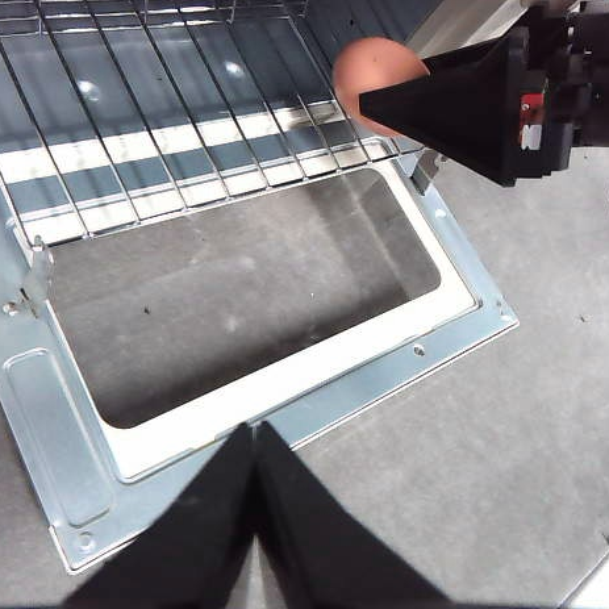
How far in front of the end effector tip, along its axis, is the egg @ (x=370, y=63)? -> approx. 9.2 in
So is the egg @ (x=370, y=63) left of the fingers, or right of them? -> right
